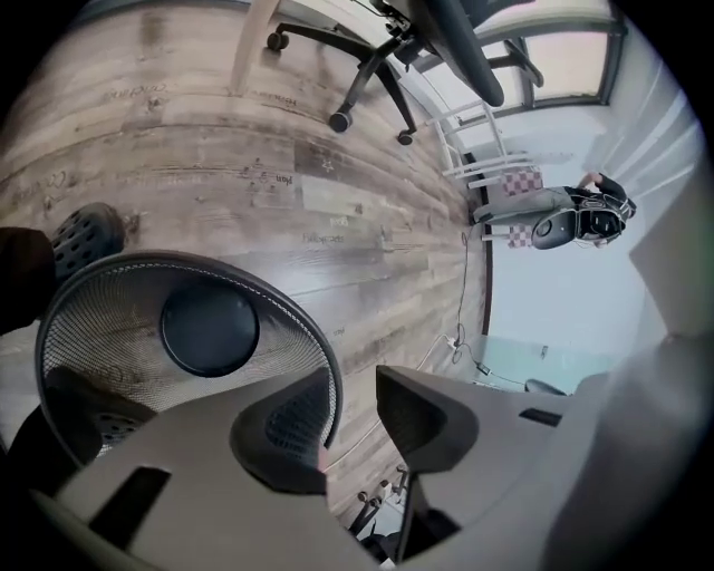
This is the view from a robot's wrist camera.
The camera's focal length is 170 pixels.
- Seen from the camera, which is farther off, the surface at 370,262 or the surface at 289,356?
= surface at 370,262
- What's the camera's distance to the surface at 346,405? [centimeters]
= 49.6
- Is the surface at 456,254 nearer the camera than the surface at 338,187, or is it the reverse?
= surface at 338,187
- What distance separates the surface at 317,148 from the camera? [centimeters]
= 37.1
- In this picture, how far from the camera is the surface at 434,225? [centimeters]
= 82.4
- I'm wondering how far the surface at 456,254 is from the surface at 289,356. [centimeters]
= 123.3
